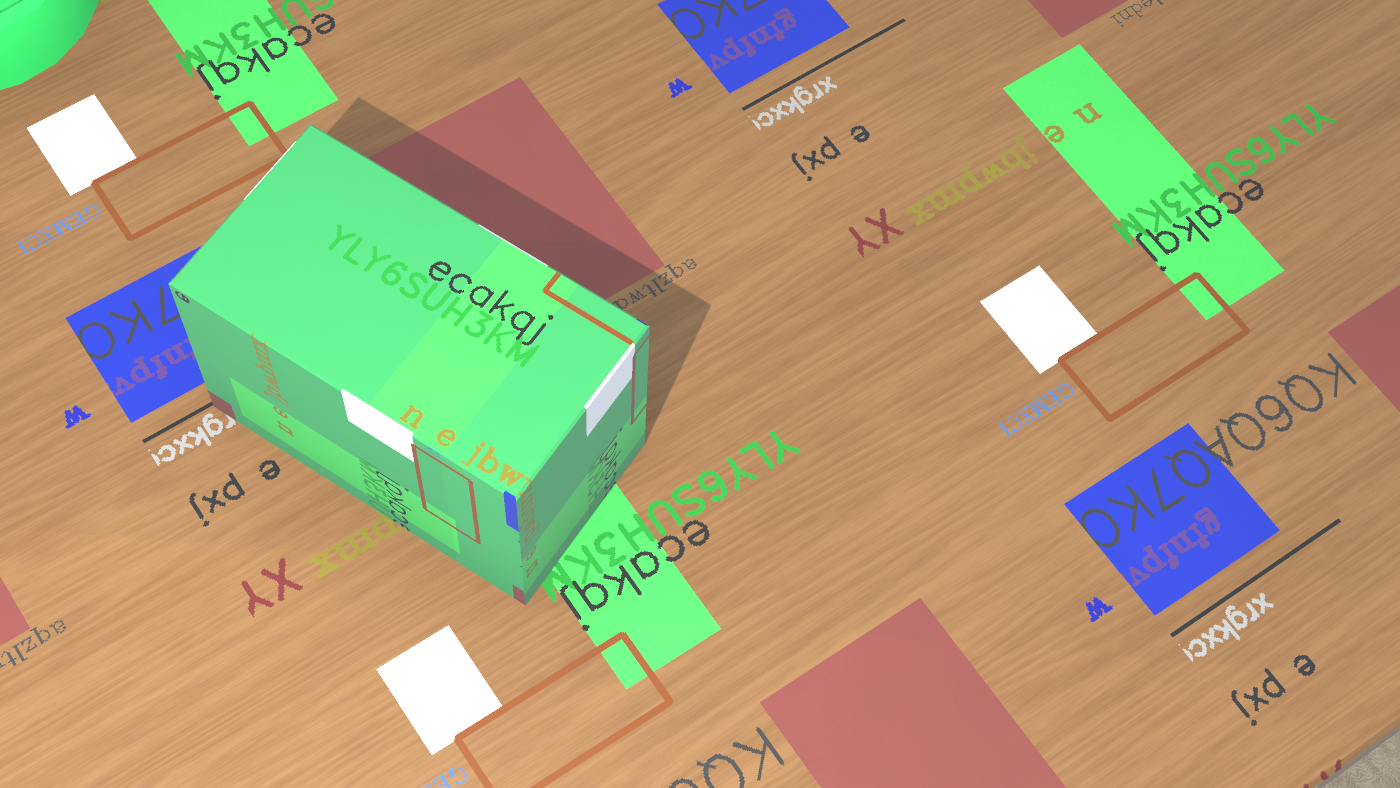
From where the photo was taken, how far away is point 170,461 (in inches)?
25.90

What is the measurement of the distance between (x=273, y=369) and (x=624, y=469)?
4.61 inches

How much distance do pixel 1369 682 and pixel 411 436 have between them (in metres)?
0.296

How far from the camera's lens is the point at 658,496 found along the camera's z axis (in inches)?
25.97

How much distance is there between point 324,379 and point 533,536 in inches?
2.93

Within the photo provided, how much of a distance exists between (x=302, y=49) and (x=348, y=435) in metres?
0.178

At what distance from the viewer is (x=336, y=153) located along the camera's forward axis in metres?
0.617

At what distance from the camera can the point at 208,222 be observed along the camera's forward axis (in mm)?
696

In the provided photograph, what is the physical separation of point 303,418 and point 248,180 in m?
0.118

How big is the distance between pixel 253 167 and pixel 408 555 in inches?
5.88

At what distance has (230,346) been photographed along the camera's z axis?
1.996ft

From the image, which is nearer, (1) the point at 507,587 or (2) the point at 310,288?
(2) the point at 310,288

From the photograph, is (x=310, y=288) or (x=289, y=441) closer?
(x=310, y=288)

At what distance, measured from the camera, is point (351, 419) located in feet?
1.959

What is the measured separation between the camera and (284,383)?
1.990 ft

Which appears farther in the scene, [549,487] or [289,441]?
[289,441]

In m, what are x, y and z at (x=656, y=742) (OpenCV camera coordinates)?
(-0.013, 0.102, 0.625)

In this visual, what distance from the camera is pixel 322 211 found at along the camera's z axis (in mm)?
608

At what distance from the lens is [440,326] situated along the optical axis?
593 mm

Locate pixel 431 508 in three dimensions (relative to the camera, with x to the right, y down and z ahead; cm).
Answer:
(-7.8, 3.3, 61.9)

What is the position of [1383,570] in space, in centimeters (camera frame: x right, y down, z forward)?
(21.1, 5.4, 65.9)
